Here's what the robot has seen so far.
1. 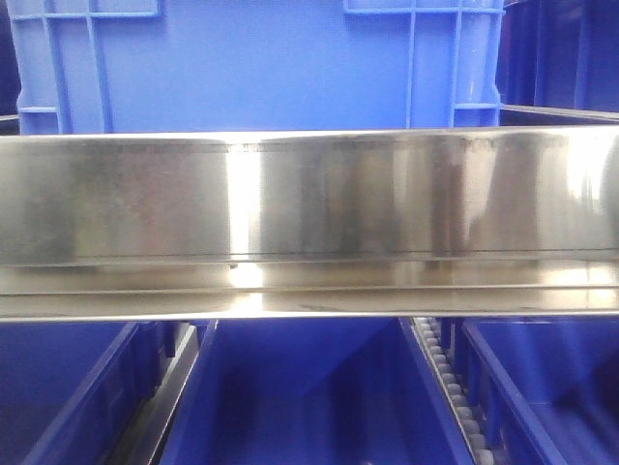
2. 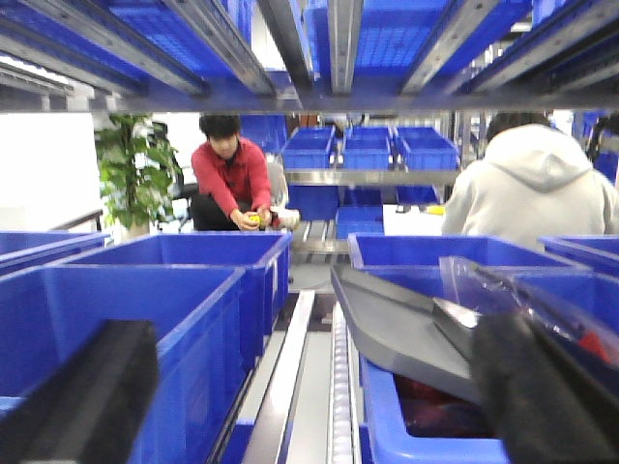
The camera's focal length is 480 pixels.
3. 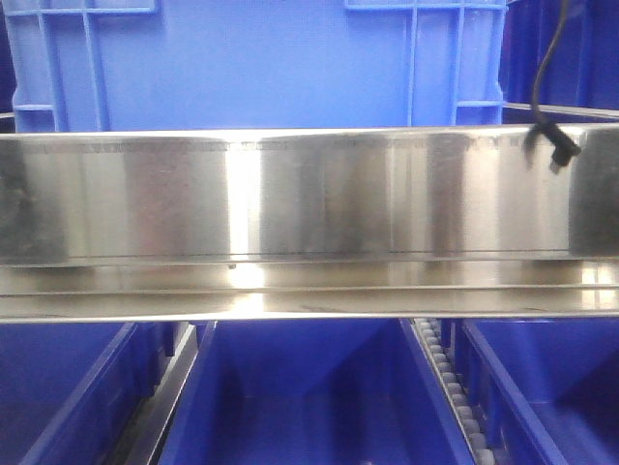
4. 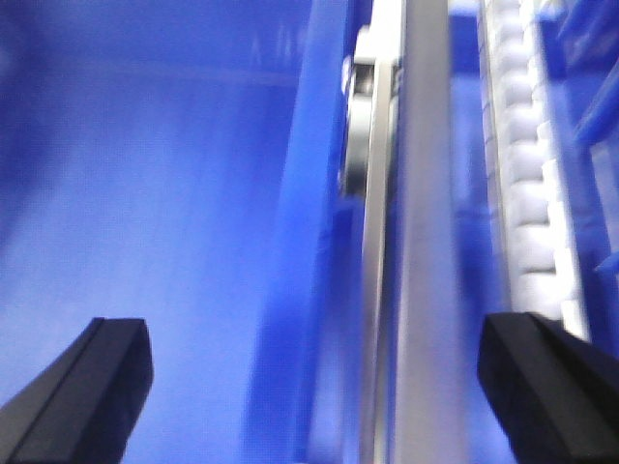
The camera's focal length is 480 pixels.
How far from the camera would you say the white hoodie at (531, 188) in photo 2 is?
149.7cm.
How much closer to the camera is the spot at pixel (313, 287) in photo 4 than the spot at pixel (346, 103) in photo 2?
86.5cm.
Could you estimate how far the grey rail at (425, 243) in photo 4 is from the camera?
28.4cm.
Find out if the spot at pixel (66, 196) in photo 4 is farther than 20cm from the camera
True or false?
True.
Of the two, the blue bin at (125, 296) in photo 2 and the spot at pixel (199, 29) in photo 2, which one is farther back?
The blue bin at (125, 296) in photo 2.
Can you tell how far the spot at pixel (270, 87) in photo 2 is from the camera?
97.5cm.
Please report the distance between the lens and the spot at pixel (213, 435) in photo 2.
59.5cm.
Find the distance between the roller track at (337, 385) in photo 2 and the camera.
71.8cm.
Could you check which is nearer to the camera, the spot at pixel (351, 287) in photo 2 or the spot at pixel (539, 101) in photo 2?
The spot at pixel (351, 287) in photo 2.
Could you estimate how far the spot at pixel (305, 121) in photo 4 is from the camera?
20.9cm.
